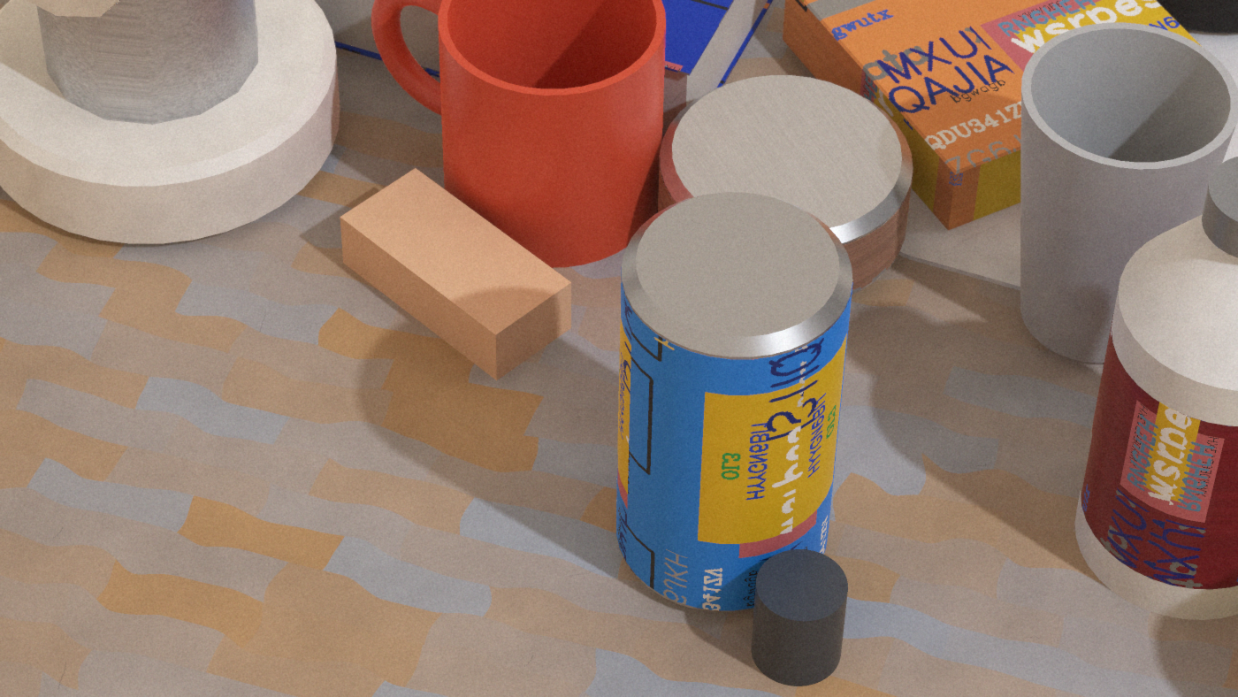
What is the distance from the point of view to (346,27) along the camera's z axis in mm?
1120

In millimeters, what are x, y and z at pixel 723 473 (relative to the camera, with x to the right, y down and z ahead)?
(30, 36, 898)

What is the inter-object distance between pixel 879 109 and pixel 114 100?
0.258 m

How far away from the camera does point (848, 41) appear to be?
1087mm

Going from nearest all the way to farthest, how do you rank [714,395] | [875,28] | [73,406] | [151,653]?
[714,395] → [151,653] → [73,406] → [875,28]

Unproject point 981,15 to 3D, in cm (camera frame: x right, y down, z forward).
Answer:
(12.8, -11.8, 109.8)

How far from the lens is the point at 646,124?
1026mm

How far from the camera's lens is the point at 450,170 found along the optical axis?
41.28 inches

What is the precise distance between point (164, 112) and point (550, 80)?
136 millimetres

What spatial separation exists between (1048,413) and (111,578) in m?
0.304

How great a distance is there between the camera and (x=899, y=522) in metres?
0.976

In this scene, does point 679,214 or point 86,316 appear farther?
point 86,316

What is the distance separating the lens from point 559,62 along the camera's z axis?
1.079m

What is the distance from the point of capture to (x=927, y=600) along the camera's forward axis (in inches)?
37.60

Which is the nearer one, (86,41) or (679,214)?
(679,214)

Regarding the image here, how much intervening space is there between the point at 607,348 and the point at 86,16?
200mm

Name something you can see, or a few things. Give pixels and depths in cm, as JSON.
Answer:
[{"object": "block", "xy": [456, 273], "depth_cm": 101.8}, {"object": "cup", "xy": [1104, 199], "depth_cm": 95.7}]

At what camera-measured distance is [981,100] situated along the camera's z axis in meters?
1.067
